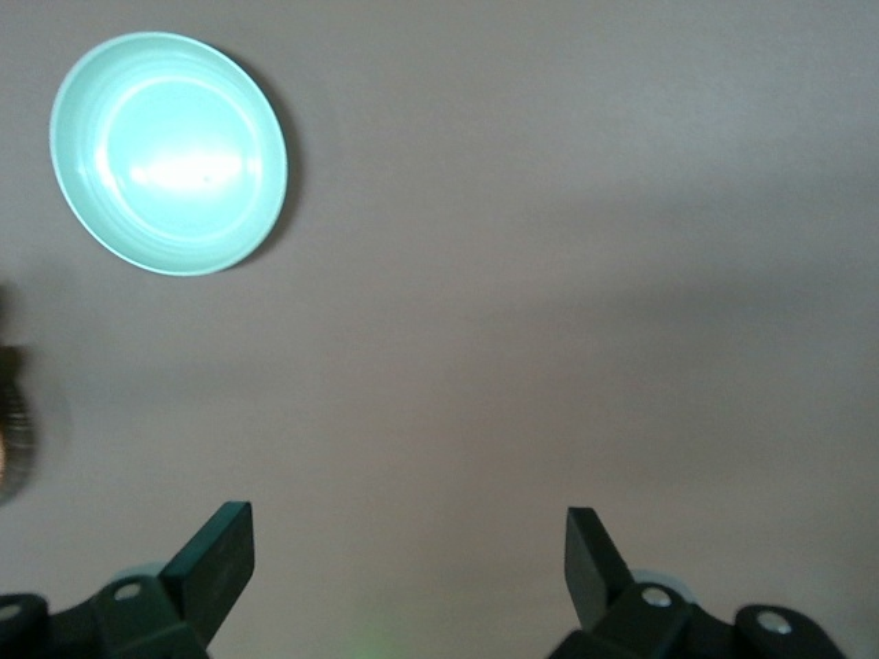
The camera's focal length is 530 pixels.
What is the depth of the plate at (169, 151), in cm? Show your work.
Physical span ≈ 19.8 cm
Opposite edges: (90, 231), (246, 75)
Apparent span = √((246 − 90)² + (231 − 75)²) = 221 px
Depth = focal length × physical span ÷ apparent span = 530 × 19.8 ÷ 221 = 47.5 cm
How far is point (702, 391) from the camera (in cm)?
55.2
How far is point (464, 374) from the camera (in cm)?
53.9
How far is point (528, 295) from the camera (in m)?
0.519
